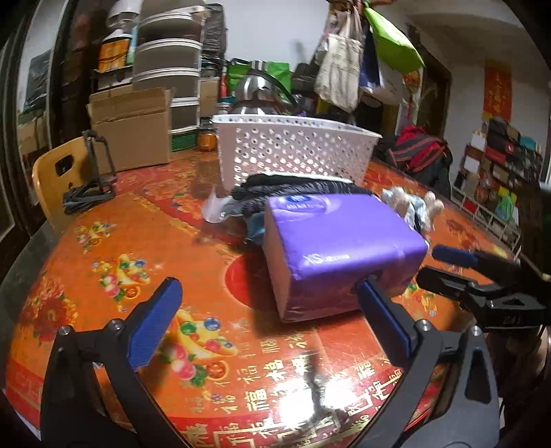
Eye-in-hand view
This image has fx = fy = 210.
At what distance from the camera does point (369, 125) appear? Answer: 1.048 m.
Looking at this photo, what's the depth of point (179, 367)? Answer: 0.115 m.
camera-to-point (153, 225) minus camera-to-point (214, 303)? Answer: 0.091 m.
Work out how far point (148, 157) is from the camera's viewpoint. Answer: 0.465 m.
